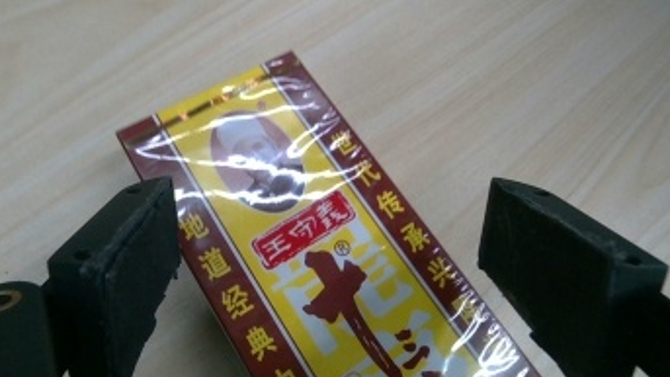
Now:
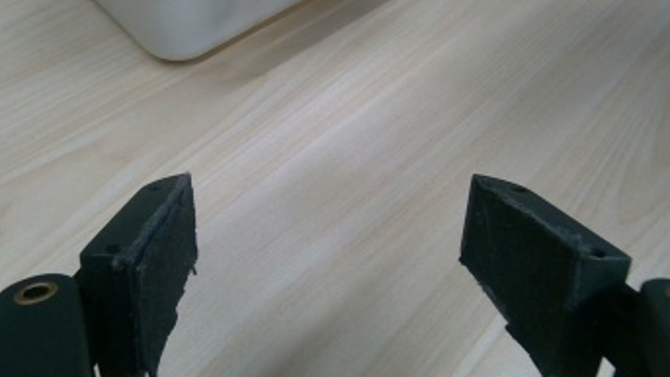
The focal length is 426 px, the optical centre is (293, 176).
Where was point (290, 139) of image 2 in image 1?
[345, 7]
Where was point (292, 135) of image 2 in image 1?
[347, 3]
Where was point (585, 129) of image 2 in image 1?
[665, 33]
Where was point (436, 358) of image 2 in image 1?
hidden
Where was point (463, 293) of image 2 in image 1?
hidden
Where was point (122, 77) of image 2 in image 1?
out of view
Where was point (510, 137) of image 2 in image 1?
[585, 33]
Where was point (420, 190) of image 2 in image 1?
[487, 77]
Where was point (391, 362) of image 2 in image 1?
[449, 246]
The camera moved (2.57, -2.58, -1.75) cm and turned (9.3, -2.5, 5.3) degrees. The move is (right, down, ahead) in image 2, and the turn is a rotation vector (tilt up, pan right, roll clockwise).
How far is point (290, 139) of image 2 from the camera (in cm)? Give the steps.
In image 1: (345, 7)
Lens distortion: small
With the camera's turn undone = (345, 7) rotated by (-9.3, 2.5, -5.3) degrees = (349, 77)
Shift in y = 77 - 139 = -62 px
Pixels from centre = 77 - 176 = -99 px
Depth = (focal length * move down - pixels from centre * move ahead) / shift = (426 * (-2.58) - (-99) * (-1.75)) / (-62) = (-1099.08 - 173.25) / (-62) = -1272.33 / (-62) = 20.5 cm
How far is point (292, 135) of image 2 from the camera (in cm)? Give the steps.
In image 1: (347, 3)
Lens distortion: small
With the camera's turn undone = (347, 3) rotated by (-9.3, 2.5, -5.3) degrees = (350, 74)
Shift in y = 74 - 135 = -61 px
Pixels from centre = 74 - 176 = -102 px
Depth = (focal length * move down - pixels from centre * move ahead) / shift = (426 * (-2.58) - (-102) * (-1.75)) / (-61) = (-1099.08 - 178.5) / (-61) = -1277.58 / (-61) = 20.9 cm
